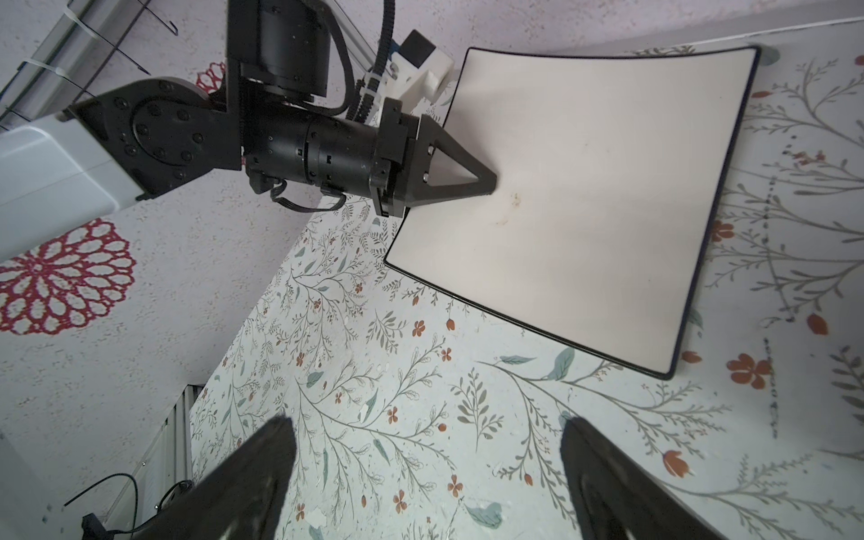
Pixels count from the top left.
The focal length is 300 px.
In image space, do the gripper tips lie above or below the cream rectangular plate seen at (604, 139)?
below
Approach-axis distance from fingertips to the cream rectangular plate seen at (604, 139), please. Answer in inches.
7.6
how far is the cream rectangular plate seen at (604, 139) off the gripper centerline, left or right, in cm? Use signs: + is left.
-14.4
